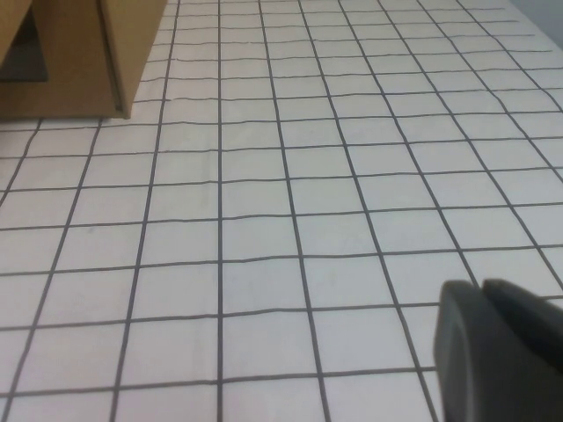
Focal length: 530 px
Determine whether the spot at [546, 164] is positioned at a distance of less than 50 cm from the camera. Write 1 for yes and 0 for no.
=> 1
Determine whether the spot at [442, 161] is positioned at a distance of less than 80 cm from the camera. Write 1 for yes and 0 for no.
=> 1
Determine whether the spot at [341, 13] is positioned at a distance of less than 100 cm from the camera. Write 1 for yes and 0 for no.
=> 1
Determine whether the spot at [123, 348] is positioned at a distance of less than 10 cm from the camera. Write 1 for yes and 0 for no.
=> 0
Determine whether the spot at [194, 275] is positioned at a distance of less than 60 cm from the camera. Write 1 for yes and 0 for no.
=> 1
